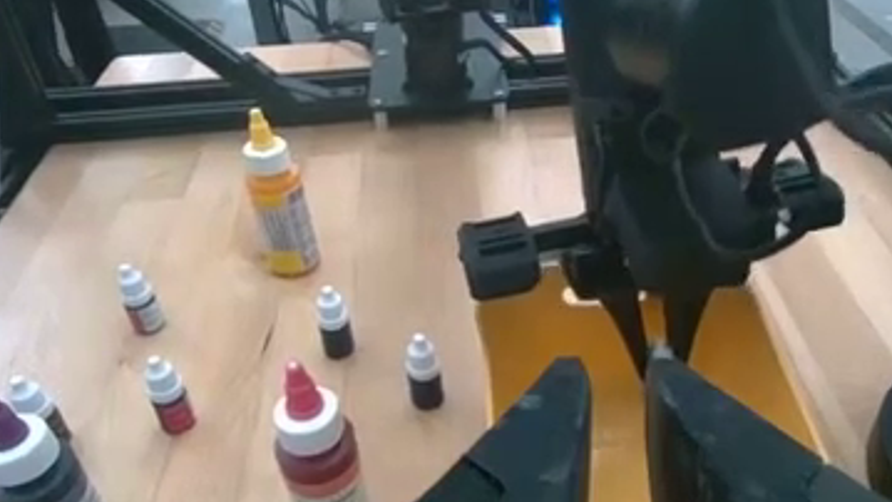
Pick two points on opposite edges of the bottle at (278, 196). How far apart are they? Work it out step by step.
Actual span ≈ 11.4 cm
Opposite edges: (258, 109), (296, 274)
Apparent span = √((296 - 258)² + (274 - 109)²) = 169 px
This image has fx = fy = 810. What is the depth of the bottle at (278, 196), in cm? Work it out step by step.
Distance = focal length · actual span / apparent span = 810 · 11.4 / 169 = 54.6 cm
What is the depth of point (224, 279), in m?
0.559
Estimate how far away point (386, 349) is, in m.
0.501
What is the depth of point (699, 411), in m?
0.087
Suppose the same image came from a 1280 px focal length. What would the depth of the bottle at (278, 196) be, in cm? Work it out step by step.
Distance = focal length · actual span / apparent span = 1280 · 11.4 / 169 = 86.3 cm
